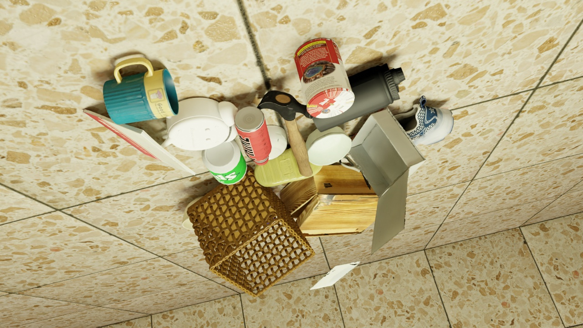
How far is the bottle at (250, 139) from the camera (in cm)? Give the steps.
Edges: (245, 107), (262, 164)
Physical span across the line of sight ≈ 12.9 cm
Span in the image = √((262 − 245)² + (164 − 107)²) = 59 px
Focal length ≈ 420 px
Distance = focal length × physical span / span in the image = 420 × 12.9 / 59 = 91.8 cm
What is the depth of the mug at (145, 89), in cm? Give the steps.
Edges: (102, 91), (176, 91)
Physical span across the line of sight ≈ 12.8 cm
Span in the image = 176 − 102 = 74 px
Distance = focal length × physical span / span in the image = 420 × 12.8 / 74 = 72.6 cm
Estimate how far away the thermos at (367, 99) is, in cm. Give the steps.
Edges: (313, 118), (404, 79)
Physical span across the line of sight ≈ 20.5 cm
Span in the image = √((404 − 313)² + (118 − 79)²) = 99 px
Distance = focal length × physical span / span in the image = 420 × 20.5 / 99 = 87.0 cm
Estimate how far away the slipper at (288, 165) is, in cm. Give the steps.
Edges: (254, 175), (321, 166)
Physical span across the line of sight ≈ 18.0 cm
Span in the image = √((321 − 254)² + (175 − 166)²) = 68 px
Distance = focal length × physical span / span in the image = 420 × 18.0 / 68 = 111.2 cm
